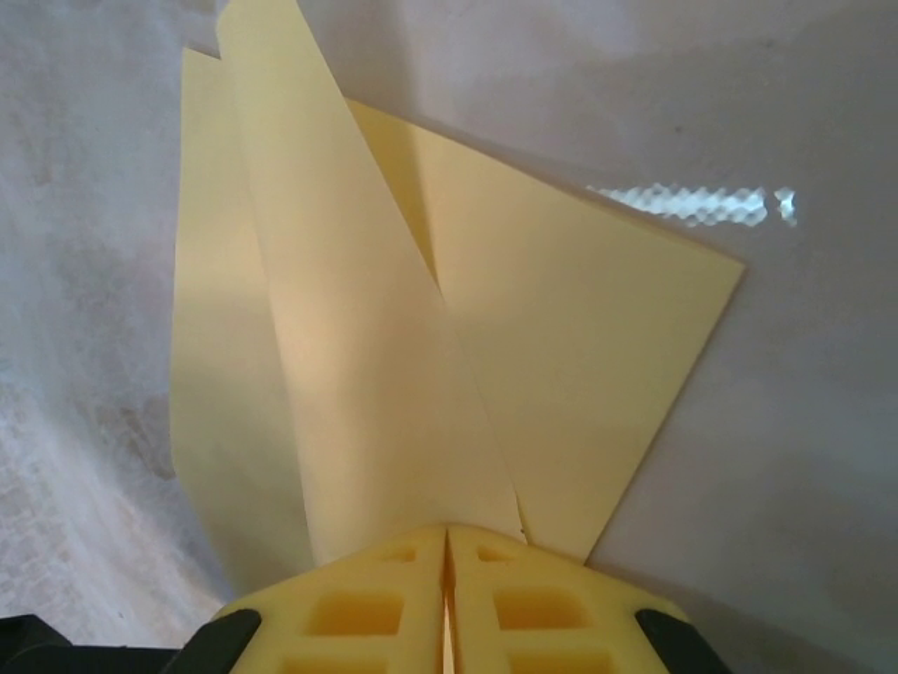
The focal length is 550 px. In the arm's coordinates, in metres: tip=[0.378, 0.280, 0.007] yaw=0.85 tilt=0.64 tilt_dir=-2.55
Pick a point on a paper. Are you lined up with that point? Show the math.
Paper: at (400, 455)
Where the gripper would land if lowered vertically: (453, 551)
Error right in the image ≈ -0.008 m
Error up in the image ≈ 0.017 m
Image right, in the arm's axes = (cos(yaw), sin(yaw)) = (cos(0.85), sin(0.85)) = (0.660, 0.751)
Image up, in the arm's axes = (-sin(yaw), cos(yaw)) = (-0.751, 0.660)
Move = error right × image right + error up × image up = -0.008 × (0.660, 0.751) + 0.017 × (-0.751, 0.660) = (-0.018, 0.005) m
New position = tip + move = (0.378, 0.280) + (-0.018, 0.005) = (0.360, 0.285) m
Length of the move = √((-0.018)² + 0.005²) = 0.019 m
Lined up (within 0.02 m)? 0.019 < 0.02, so yes
